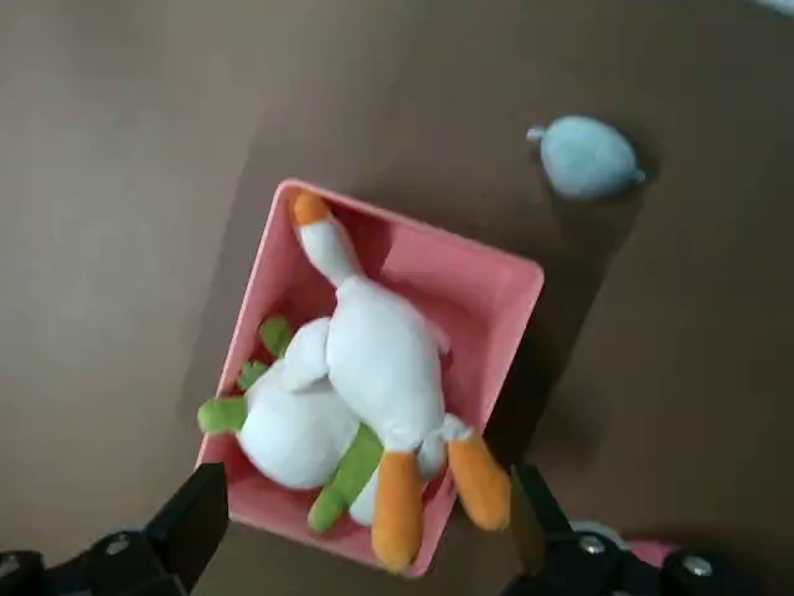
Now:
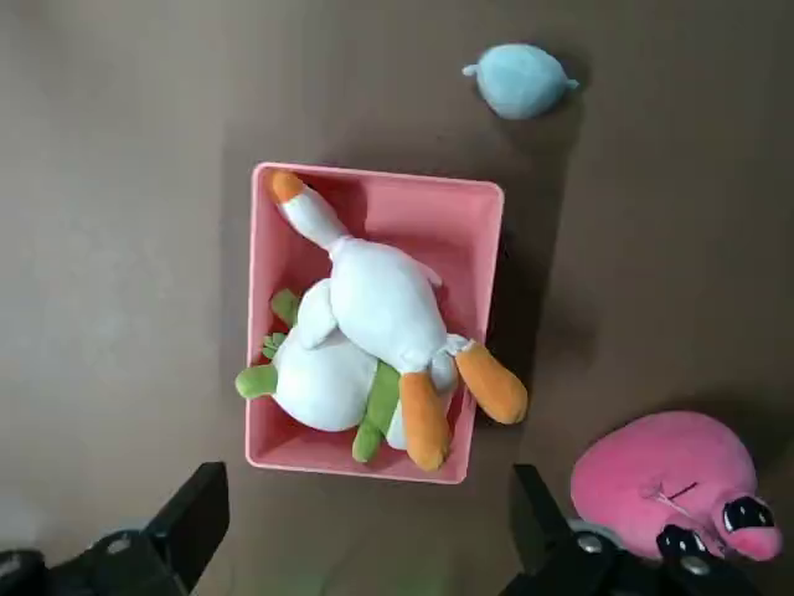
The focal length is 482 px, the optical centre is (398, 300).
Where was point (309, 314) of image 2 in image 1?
[299, 354]
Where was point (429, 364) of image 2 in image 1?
[418, 446]
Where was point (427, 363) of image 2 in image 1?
[416, 445]
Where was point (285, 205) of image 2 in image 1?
[303, 228]
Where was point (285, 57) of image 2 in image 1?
[343, 70]
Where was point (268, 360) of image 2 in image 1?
[241, 392]
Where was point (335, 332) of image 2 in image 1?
[323, 381]
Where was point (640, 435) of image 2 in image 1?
hidden
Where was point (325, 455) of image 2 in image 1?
[277, 507]
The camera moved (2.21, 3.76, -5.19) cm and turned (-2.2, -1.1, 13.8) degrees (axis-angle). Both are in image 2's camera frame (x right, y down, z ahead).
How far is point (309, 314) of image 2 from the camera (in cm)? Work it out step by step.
Same point in image 1: (299, 354)
Lens distortion: small
With the camera's turn undone = (299, 354) rotated by (2.2, 1.1, -13.8) degrees = (322, 356)
Parallax in y = 356 - 314 = 42 px
Pixels from centre = 356 - 300 = 56 px
Depth = (focal length * move down - pixels from centre * move ahead) / parallax = (482 * 3.76 - 56 * (-5.19)) / 42 = (1812.32 - (-290.64)) / 42 = 2102.96 / 42 = 50.1 cm
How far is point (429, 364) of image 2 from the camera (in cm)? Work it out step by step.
Same point in image 1: (418, 446)
Lens distortion: small
With the camera's turn undone = (418, 446) rotated by (2.2, 1.1, -13.8) degrees = (459, 416)
Parallax in y = 416 - 364 = 52 px
Pixels from centre = 416 - 300 = 116 px
Depth = (focal length * move down - pixels from centre * move ahead) / parallax = (482 * 3.76 - 116 * (-5.19)) / 52 = (1812.32 - (-602.04)) / 52 = 2414.36 / 52 = 46.4 cm
